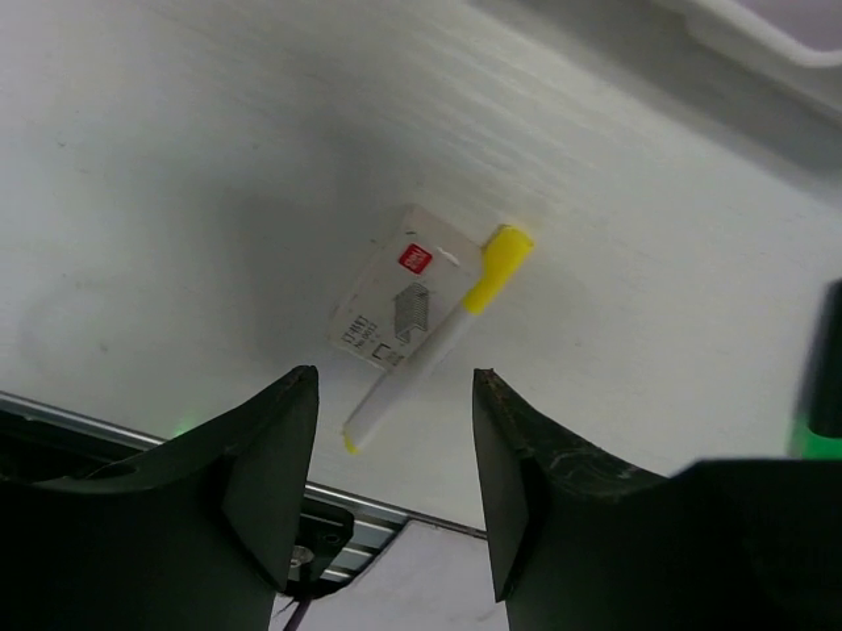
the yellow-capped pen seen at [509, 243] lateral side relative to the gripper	Right.
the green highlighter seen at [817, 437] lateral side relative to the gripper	Right.
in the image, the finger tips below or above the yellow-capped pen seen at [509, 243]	Below.
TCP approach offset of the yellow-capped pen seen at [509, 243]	4.6 centimetres.
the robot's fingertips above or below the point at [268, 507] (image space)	Above.
